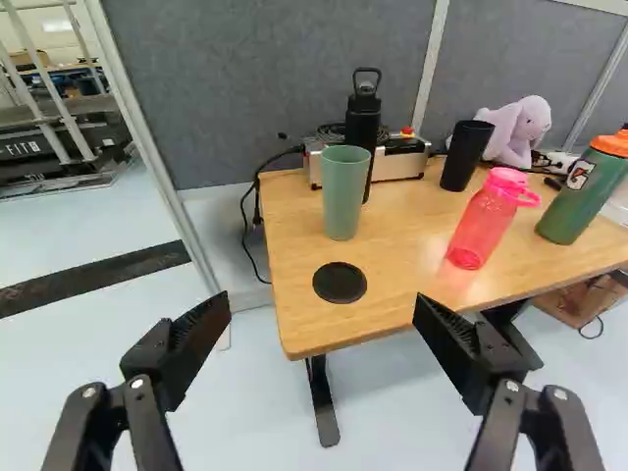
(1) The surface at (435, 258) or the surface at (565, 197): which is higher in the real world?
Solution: The surface at (565, 197) is higher.
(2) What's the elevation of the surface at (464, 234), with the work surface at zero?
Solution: Its height is 6.6 cm.
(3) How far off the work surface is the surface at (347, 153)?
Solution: It's 15.4 cm up.
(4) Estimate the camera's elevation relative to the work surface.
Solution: It's 31.2 cm up.
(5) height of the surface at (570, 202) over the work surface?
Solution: It's 9.0 cm up.
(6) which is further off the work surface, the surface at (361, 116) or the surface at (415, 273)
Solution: The surface at (361, 116) is higher.
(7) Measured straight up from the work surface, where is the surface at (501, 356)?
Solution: It's 19.8 cm up.
